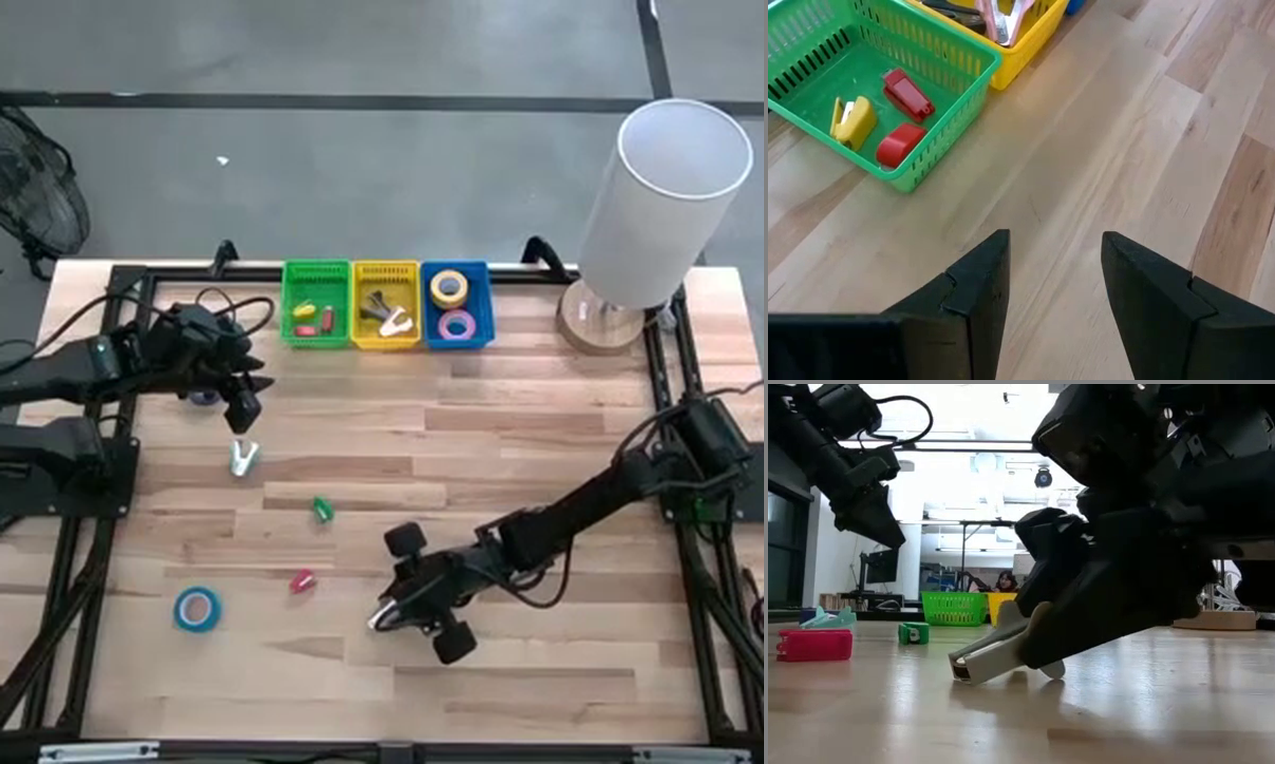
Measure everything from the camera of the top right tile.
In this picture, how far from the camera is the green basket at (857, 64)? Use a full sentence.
The range from the camera to the green basket at (857, 64) is 28.1 cm.
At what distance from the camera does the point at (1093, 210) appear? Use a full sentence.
Seen from the camera, the point at (1093, 210) lies at a depth of 24.6 cm.
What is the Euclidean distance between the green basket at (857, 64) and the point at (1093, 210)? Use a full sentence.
Between the green basket at (857, 64) and the point at (1093, 210), the distance is 22.3 cm.
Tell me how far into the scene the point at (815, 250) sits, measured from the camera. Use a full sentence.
The distance from the camera to the point at (815, 250) is 21.9 cm.
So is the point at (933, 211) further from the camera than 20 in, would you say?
No
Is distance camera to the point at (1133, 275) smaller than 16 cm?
Yes
